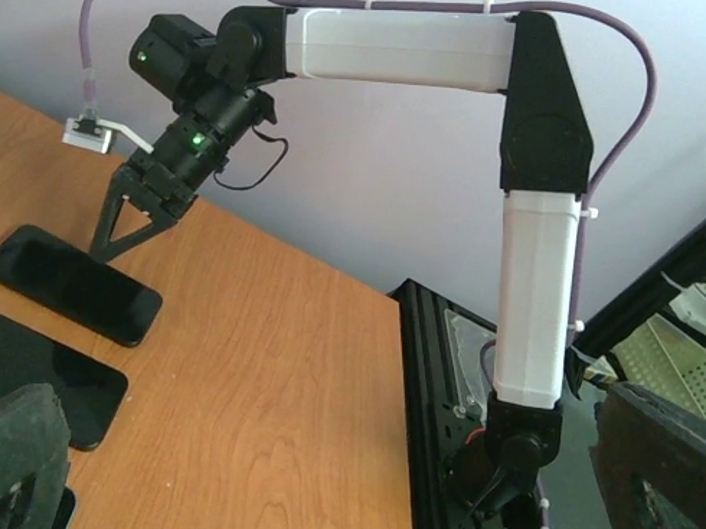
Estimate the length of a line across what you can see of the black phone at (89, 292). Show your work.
True size ~ 14.7 cm
Edge pixels: (0, 245), (150, 325)
Apparent size = sqrt((150 - 0)**2 + (325 - 245)**2) = 170 px
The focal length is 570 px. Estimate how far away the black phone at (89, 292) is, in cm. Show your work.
Distance from the camera = focal length * true size / apparent size = 570 * 14.7 / 170 = 49.3 cm
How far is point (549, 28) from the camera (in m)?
0.390
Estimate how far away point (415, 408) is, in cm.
62.6
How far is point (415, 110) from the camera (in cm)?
69.4
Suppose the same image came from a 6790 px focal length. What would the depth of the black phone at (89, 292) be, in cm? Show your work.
Distance from the camera = focal length * true size / apparent size = 6790 * 14.7 / 170 = 587.1 cm
